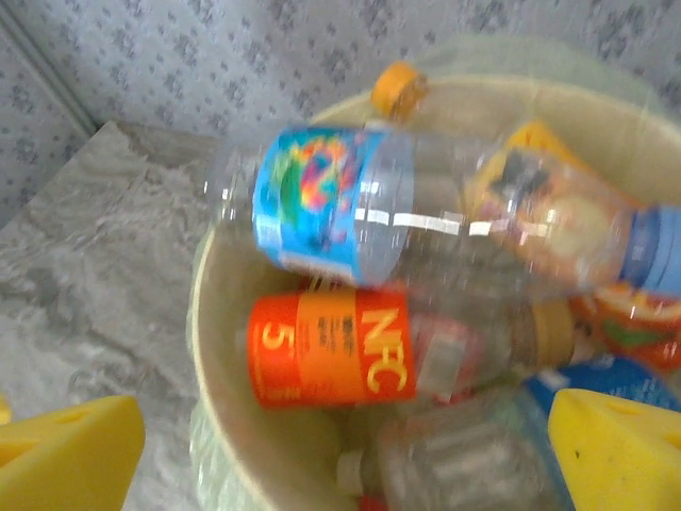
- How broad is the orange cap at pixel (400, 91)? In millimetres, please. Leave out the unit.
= 30
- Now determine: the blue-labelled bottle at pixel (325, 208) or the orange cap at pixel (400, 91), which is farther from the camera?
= orange cap
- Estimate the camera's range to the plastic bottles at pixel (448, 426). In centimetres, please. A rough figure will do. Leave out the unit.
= 19
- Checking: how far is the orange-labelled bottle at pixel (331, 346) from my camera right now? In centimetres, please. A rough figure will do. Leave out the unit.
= 19
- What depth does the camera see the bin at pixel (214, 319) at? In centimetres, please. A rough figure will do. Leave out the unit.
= 19
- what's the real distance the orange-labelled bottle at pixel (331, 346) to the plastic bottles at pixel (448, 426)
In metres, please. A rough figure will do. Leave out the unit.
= 0.06
